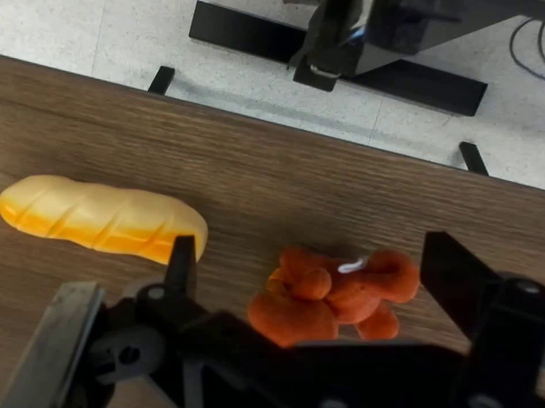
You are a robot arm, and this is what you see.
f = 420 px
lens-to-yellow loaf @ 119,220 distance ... 197 mm
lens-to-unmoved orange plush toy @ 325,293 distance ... 171 mm
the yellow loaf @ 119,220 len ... 100 mm
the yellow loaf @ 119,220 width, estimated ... 31 mm
